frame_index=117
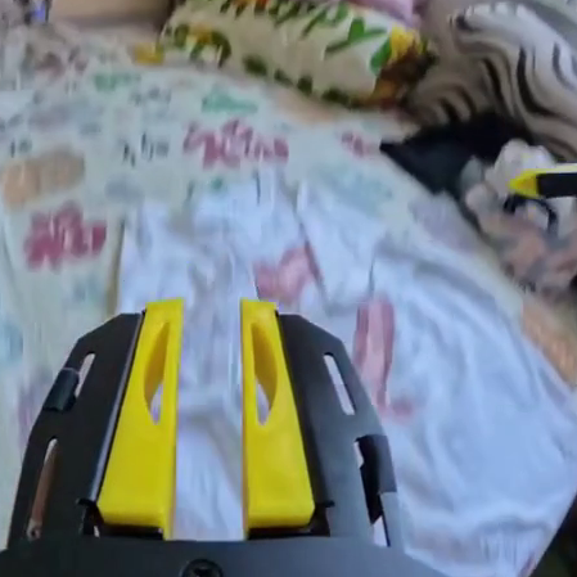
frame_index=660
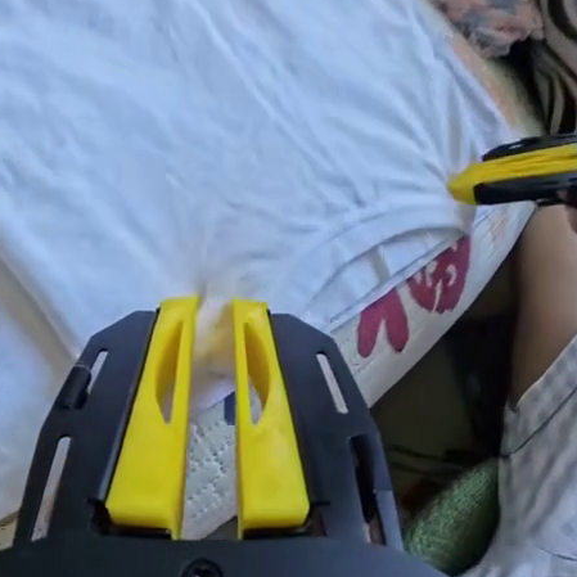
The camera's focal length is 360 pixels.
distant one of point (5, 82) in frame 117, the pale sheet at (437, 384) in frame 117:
Point (5, 82) in frame 117
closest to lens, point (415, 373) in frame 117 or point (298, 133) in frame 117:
Point (415, 373) in frame 117
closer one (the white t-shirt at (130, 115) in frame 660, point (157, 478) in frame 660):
Point (157, 478) in frame 660
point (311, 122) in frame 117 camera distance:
990 mm
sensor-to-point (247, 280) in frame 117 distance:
538 mm
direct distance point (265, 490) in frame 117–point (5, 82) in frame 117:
1503 mm
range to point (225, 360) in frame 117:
450 mm
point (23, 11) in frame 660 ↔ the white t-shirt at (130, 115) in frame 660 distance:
144 mm
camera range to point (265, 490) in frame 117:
65 mm
